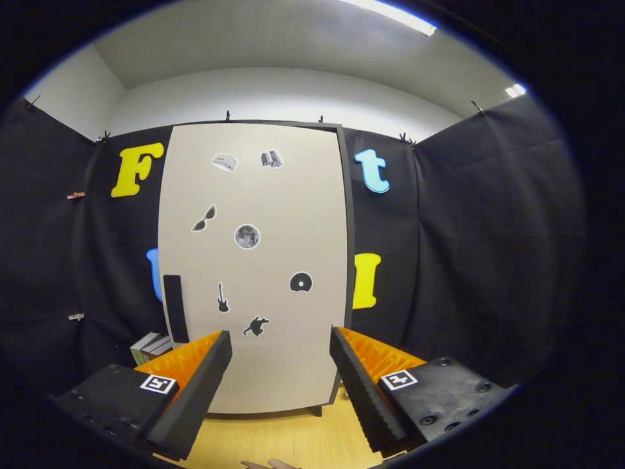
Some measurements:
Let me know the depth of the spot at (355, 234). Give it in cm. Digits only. 91.2
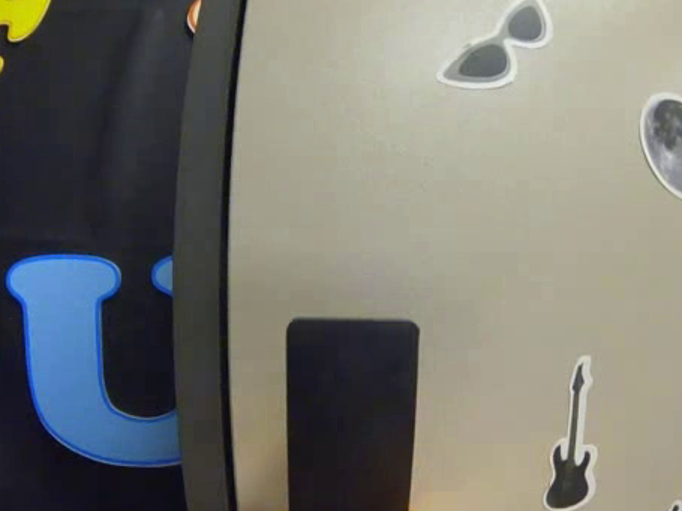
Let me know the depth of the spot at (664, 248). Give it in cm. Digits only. 13.3
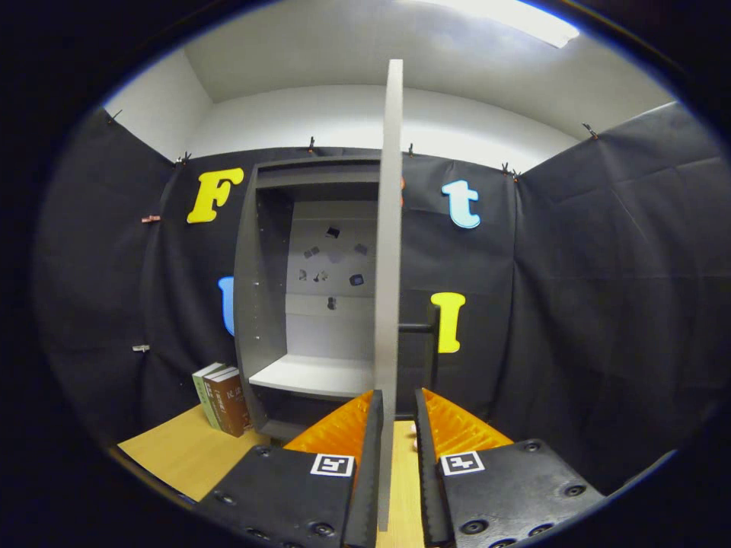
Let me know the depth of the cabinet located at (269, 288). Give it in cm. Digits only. 69.2
